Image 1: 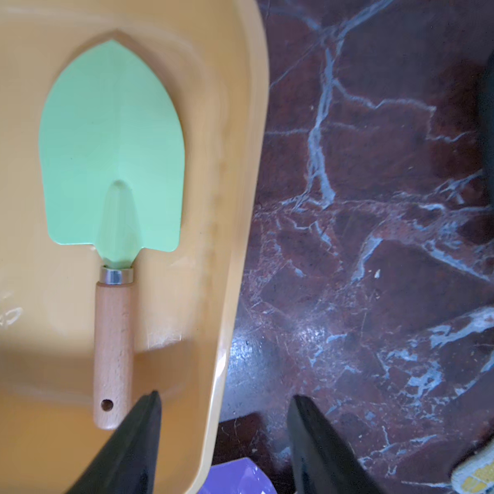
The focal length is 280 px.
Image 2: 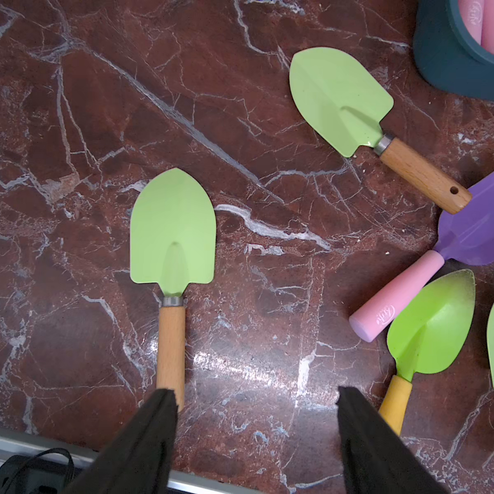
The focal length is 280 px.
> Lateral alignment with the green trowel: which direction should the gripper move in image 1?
Left
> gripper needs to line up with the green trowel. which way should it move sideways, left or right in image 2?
Right
